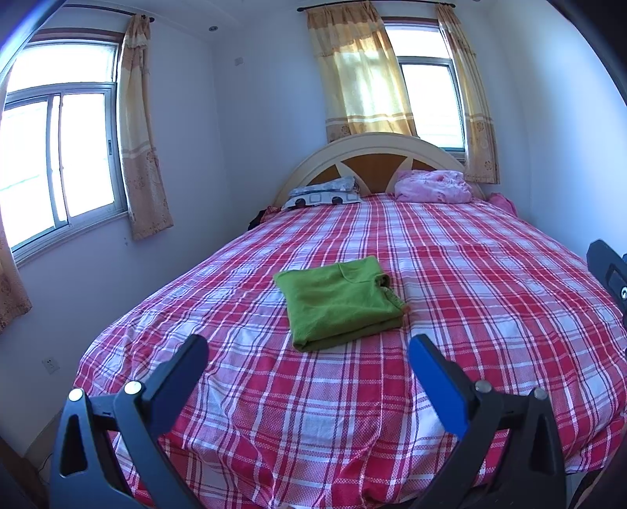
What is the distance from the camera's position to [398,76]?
4.859 feet

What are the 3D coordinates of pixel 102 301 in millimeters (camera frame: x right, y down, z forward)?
(-1208, 206, 1035)

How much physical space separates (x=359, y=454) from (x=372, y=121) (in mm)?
2166

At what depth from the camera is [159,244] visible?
148.9 centimetres

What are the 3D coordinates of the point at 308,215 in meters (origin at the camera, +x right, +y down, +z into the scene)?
(0.017, -0.323, 1.489)

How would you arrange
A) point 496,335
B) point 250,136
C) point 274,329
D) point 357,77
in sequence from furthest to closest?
point 250,136 → point 357,77 → point 274,329 → point 496,335

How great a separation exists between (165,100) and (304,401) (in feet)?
7.036

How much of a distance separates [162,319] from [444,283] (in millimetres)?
702

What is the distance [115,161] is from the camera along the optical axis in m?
1.092

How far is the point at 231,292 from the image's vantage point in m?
0.633

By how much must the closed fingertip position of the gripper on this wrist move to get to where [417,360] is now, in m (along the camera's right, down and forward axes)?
(0.052, 0.009, -0.033)

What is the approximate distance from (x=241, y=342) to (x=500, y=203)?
2.087 metres

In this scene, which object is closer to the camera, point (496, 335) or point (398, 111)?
point (496, 335)

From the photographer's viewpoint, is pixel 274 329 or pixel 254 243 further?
pixel 254 243

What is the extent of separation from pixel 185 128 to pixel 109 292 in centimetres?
143.9

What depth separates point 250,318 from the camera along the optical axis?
0.506 m

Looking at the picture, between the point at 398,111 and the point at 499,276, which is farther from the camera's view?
the point at 398,111

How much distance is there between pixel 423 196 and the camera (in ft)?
4.730

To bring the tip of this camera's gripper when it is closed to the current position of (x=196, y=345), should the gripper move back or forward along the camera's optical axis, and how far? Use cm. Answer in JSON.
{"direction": "back", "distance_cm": 3.4}

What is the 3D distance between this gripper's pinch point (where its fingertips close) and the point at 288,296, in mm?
341

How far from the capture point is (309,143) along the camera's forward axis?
6.483 feet

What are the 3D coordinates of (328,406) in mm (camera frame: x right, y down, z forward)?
(30, 187, 282)

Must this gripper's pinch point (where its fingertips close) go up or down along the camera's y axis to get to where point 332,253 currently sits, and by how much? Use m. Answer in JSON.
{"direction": "up", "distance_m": 0.077}

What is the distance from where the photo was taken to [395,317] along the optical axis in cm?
39.5

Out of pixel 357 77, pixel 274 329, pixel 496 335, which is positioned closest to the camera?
pixel 496 335

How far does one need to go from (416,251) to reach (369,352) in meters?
0.456

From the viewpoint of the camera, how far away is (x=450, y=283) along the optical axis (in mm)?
495
